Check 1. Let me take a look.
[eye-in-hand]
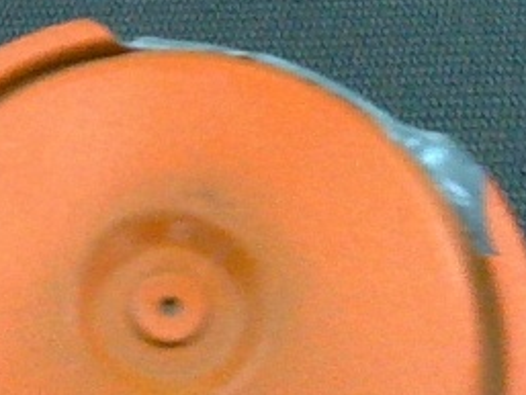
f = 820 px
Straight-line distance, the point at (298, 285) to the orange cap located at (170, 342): 1 cm.
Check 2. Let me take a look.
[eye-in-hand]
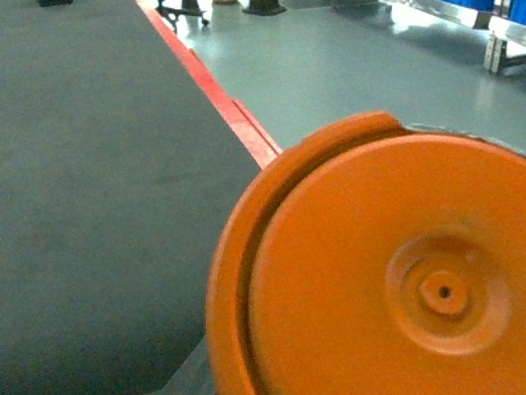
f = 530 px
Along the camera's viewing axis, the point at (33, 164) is 62 cm out.
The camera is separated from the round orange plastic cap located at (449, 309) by 7 cm.
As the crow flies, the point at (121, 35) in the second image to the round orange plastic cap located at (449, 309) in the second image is 111 cm.
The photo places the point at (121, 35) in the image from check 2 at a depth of 108 cm.
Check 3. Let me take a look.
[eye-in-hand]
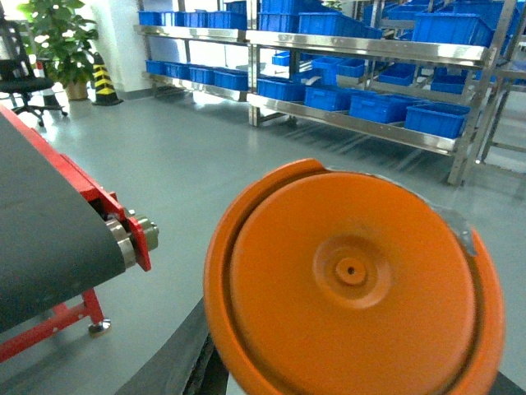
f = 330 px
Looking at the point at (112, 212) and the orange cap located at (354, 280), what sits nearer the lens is the orange cap located at (354, 280).
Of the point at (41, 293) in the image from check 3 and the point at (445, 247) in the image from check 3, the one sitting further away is the point at (41, 293) in the image from check 3.
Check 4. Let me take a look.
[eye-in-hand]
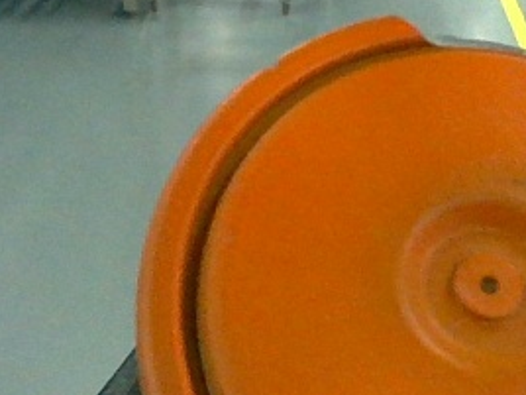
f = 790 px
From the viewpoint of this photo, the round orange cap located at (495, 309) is 7 cm away.
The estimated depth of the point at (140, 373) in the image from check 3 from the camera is 6 cm.
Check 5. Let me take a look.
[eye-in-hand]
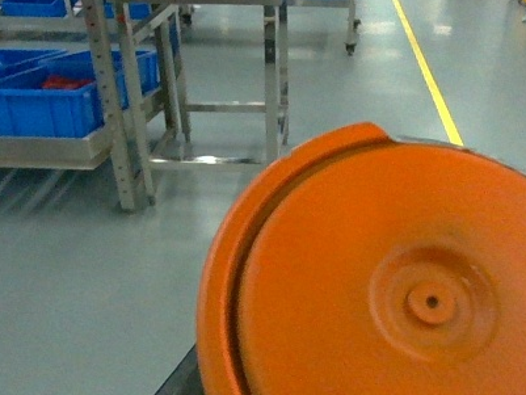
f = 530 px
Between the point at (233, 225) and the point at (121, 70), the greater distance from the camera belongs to the point at (121, 70).
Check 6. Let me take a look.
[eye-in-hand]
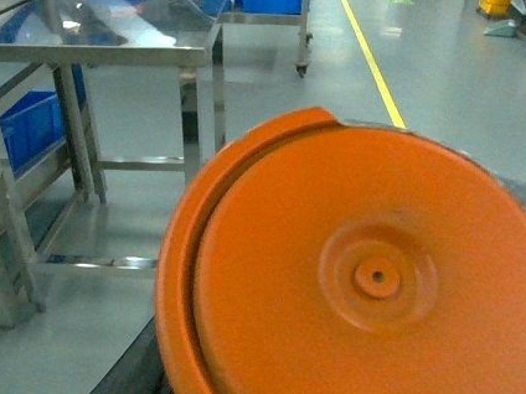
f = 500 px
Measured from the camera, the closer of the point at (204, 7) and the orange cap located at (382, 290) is the orange cap located at (382, 290).
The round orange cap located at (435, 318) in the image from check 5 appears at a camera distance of 7 cm.
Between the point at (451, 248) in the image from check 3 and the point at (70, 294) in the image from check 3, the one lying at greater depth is the point at (70, 294) in the image from check 3.
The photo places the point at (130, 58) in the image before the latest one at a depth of 175 cm.
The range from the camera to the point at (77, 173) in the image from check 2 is 60 cm.
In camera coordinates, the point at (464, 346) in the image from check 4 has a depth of 7 cm.
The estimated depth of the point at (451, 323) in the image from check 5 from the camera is 7 cm.
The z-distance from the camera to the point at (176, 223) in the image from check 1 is 6 cm.
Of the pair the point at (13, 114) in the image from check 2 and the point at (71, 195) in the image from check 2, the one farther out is the point at (13, 114) in the image from check 2.
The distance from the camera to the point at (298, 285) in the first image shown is 7 cm.
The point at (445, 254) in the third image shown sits 7 cm from the camera.
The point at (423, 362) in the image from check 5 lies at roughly 7 cm from the camera.
